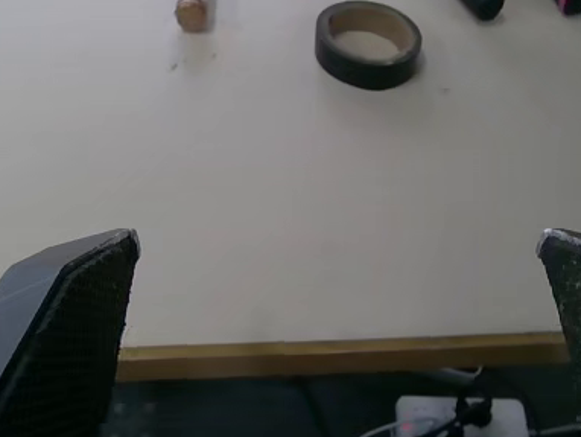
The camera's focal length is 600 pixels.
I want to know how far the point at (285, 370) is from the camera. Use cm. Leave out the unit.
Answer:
16.7
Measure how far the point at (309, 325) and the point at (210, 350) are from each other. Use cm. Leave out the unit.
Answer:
2.8
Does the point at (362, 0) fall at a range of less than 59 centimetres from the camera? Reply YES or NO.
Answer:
YES
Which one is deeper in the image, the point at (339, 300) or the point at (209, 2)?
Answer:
point at (209, 2)
